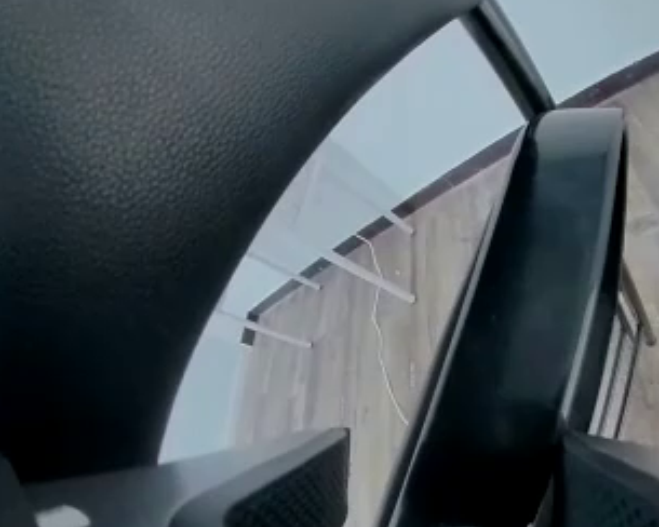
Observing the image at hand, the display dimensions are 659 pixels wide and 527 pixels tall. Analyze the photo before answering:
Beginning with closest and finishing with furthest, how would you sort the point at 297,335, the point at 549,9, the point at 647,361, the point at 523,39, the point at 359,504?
the point at 647,361
the point at 549,9
the point at 523,39
the point at 359,504
the point at 297,335

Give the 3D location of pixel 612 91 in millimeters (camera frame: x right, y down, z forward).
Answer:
(917, -636, 772)

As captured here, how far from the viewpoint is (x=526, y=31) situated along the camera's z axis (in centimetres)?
75.6

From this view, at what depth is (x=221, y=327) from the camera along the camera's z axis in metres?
2.61

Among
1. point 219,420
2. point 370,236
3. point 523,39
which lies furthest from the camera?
point 219,420

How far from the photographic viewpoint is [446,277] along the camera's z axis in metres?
1.15

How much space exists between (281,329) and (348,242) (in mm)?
818

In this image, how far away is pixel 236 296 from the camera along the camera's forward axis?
8.045ft

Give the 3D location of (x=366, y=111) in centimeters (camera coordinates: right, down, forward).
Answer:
(10.7, -55.2, 114.8)

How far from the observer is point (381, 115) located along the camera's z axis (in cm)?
115.0

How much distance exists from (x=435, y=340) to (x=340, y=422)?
58.7cm

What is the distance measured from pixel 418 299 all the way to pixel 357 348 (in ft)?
1.25

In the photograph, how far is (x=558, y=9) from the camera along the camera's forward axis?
26.22 inches

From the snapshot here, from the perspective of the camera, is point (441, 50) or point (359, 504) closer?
point (441, 50)

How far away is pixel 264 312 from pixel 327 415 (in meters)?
1.31

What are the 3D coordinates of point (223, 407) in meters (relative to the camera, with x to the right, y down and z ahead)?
(-0.806, 1.007, 2.366)

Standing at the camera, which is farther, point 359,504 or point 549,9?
point 359,504

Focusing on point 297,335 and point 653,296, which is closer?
point 653,296

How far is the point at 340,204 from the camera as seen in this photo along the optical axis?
60.64 inches

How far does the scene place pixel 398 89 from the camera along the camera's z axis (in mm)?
1047

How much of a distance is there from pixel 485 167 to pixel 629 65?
672 mm

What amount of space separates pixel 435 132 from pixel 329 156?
0.43m

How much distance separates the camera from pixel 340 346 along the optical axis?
1.56m
